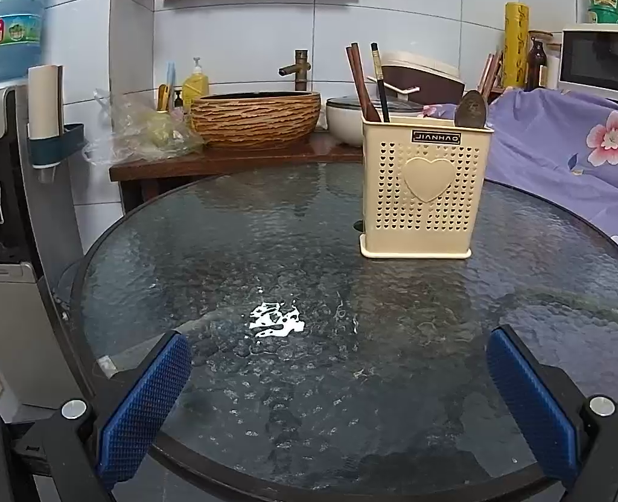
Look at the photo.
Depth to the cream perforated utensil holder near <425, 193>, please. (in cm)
The camera is 38.4 centimeters from the cream perforated utensil holder near <425, 193>.
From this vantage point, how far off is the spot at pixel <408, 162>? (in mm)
The spot at pixel <408, 162> sits about 369 millimeters away.
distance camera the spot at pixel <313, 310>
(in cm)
I'd say 34.3 centimeters.
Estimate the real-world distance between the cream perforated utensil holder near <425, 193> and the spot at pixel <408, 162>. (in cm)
The distance is about 4.0 centimeters.
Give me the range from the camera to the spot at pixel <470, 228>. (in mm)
403 millimeters.
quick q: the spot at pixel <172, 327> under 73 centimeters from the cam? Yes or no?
yes
